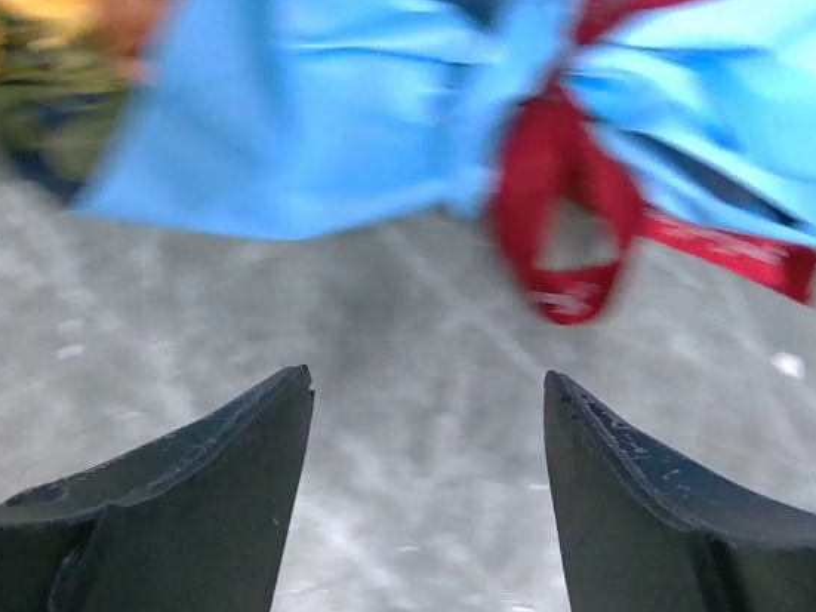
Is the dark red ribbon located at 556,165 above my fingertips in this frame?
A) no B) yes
B) yes
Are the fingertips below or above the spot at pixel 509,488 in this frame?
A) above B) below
A) above
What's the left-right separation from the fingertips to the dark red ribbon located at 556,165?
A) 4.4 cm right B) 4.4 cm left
A) 4.4 cm right
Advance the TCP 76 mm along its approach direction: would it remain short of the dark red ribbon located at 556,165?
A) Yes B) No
A) Yes
